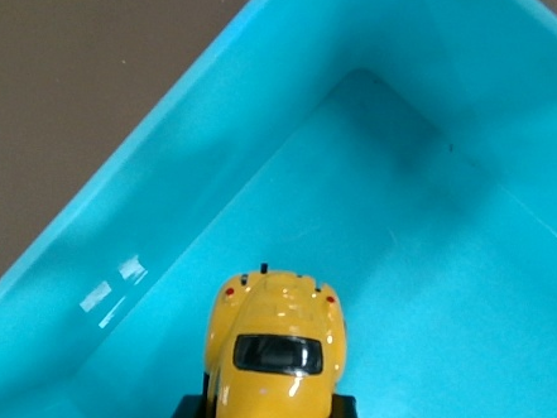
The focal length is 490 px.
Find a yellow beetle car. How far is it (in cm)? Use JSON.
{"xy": [275, 352], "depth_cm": 14.4}
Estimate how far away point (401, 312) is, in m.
0.225
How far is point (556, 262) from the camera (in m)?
0.220
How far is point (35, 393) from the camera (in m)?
0.206
